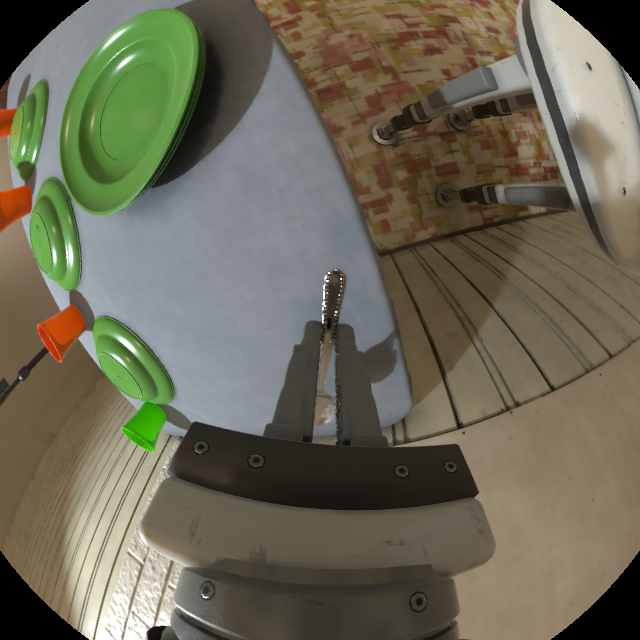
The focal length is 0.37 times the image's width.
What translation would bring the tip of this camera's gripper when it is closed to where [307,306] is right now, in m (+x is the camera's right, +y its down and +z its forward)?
(-0.018, -0.022, 0.054)

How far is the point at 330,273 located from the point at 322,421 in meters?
0.156

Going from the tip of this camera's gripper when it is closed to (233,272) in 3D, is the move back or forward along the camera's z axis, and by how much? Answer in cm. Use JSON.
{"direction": "forward", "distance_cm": 4.3}

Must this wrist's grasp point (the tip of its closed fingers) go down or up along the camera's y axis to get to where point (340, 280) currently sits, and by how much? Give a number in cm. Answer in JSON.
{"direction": "up", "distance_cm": 3.4}

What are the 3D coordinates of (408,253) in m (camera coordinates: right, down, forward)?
(0.338, -0.254, 0.841)

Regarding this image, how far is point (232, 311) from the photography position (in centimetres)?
23.6

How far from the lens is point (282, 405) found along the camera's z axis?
0.275 feet

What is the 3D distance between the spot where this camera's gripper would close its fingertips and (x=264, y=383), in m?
0.163

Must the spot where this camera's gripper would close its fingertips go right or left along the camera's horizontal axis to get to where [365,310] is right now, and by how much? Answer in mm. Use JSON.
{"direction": "right", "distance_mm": 36}

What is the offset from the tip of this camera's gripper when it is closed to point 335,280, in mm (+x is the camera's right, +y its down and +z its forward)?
(4, -34, -23)

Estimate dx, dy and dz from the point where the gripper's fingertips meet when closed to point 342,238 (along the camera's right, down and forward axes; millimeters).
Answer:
(12, -75, 15)

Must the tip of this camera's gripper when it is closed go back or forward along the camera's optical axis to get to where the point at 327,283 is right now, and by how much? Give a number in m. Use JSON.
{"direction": "back", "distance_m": 0.021}

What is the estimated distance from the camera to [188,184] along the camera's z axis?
0.166 metres

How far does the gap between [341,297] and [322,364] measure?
5.2 cm

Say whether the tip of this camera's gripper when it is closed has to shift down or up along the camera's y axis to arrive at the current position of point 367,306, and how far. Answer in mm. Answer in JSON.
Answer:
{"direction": "up", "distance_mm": 22}

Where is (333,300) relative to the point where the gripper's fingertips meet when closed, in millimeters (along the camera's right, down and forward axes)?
(3, -22, -16)

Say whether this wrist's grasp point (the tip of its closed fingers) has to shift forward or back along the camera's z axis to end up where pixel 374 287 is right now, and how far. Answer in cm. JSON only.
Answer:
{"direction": "forward", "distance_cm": 3.5}

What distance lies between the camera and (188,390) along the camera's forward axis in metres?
0.333

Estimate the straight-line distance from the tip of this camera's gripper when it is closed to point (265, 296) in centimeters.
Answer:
8.5
